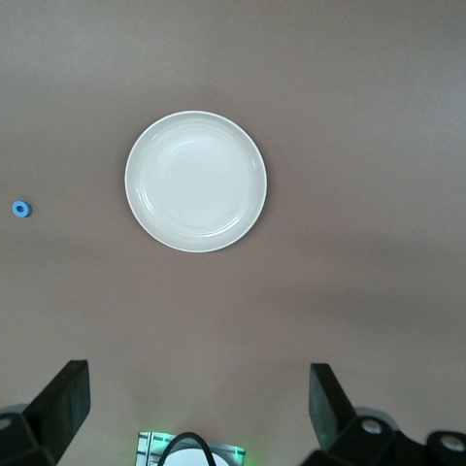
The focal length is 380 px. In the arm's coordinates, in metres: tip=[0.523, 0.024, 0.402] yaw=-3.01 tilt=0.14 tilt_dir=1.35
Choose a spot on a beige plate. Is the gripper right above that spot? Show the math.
Beige plate: pixel (197, 181)
Spot straight below the gripper: (231, 206)
Error right in the image ≈ -0.048 m
Error up in the image ≈ 0.038 m
Image right, in the arm's axes = (cos(yaw), sin(yaw)) = (cos(-3.01), sin(-3.01)) = (-0.991, -0.131)
Image up, in the arm's axes = (-sin(yaw), cos(yaw)) = (0.131, -0.991)
Move = error right × image right + error up × image up = -0.048 × (-0.991, -0.131) + 0.038 × (0.131, -0.991) = (0.053, -0.031) m
Goal = tip + move = (0.523, 0.024) + (0.053, -0.031) = (0.576, -0.007) m
Length of the move = √(0.053² + (-0.031)²) = 0.061 m
Lined up (within 0.02 m)? 0.061 ≥ 0.02, so no
